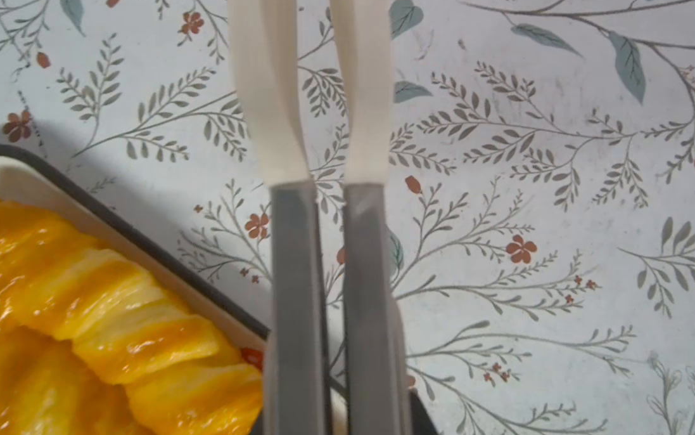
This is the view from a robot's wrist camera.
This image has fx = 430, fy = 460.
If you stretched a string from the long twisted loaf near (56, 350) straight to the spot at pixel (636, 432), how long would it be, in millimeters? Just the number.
275
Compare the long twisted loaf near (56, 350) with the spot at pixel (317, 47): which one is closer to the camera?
long twisted loaf near (56, 350)
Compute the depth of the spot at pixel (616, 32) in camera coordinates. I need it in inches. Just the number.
9.1
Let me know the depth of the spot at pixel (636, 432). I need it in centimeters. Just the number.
22.1
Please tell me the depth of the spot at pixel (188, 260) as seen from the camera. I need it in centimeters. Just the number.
22.4
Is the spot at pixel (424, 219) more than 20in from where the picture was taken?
no
